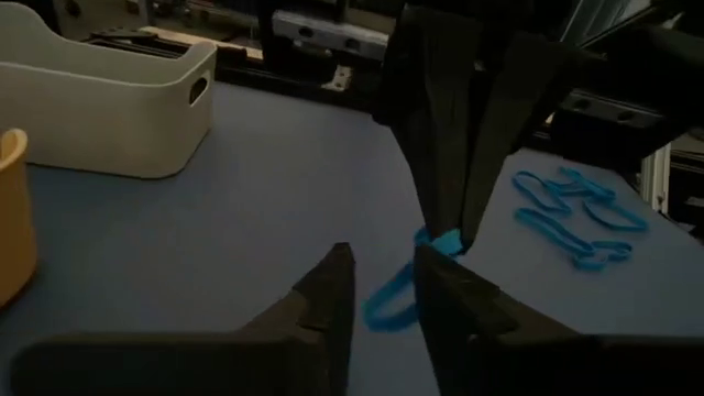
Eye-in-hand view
Question: Relative to where the hand is now, is the yellow bin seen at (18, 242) left or right?
A) left
B) right
Answer: A

Question: Along the approach direction, how far must the gripper still advance to reach the yellow bin?
A) 2.6 centimeters
B) 5.2 centimeters
C) 0.6 centimeters
D) 1.3 centimeters
Answer: B

